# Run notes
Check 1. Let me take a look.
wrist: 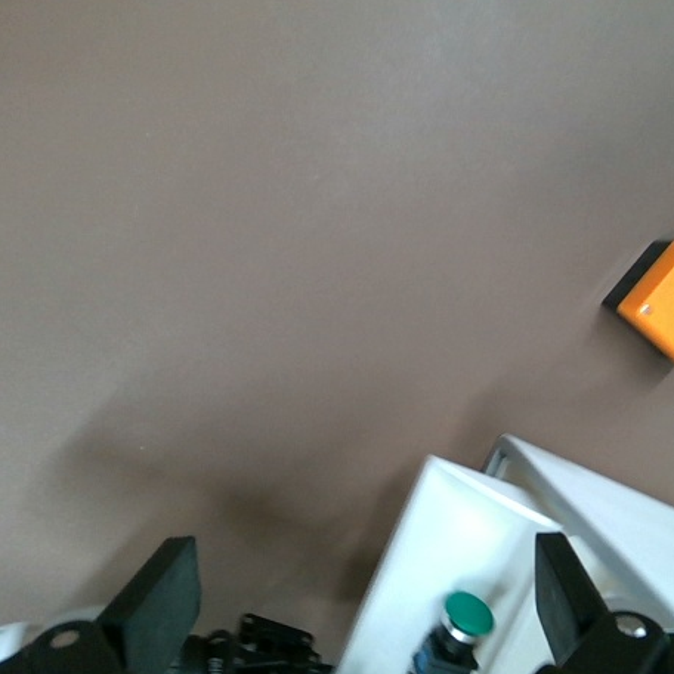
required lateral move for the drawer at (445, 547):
right
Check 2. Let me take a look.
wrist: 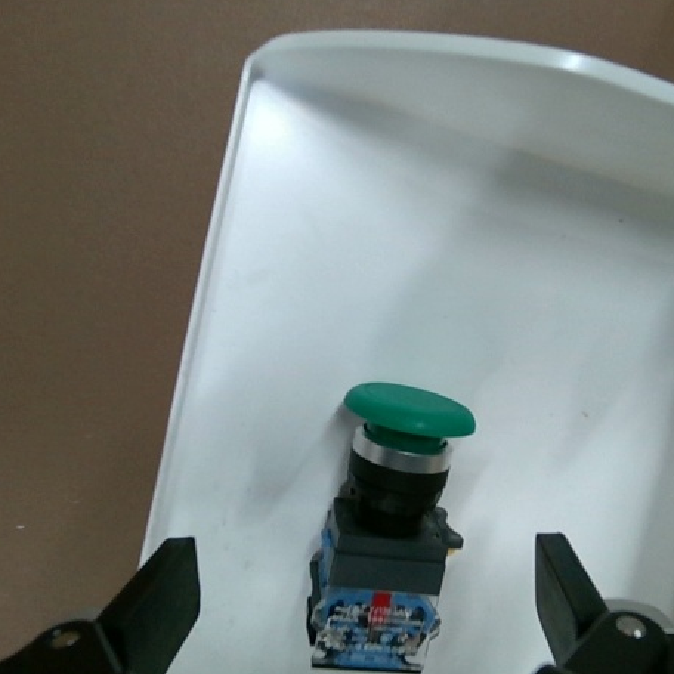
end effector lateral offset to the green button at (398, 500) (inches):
right by 0.4
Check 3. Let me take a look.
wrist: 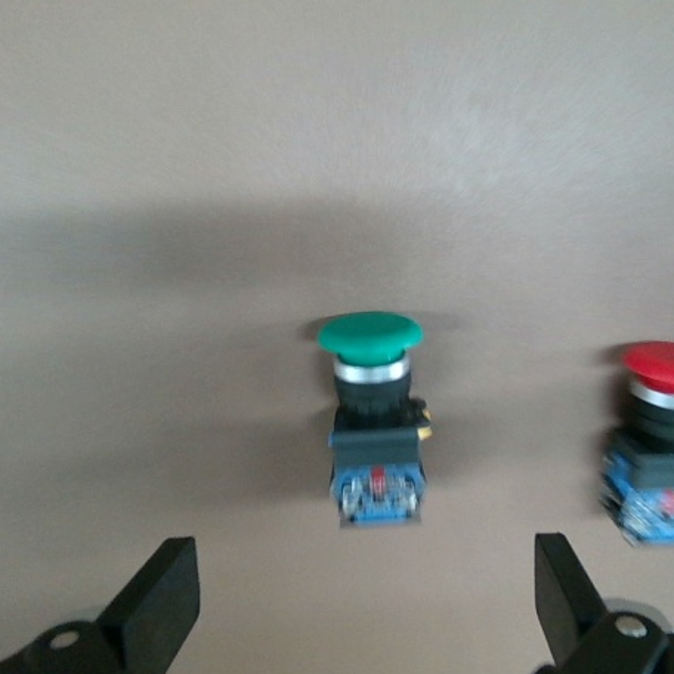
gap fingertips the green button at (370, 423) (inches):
2.3
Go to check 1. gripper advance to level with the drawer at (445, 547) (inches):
9.5
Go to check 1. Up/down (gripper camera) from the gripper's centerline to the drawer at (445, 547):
down
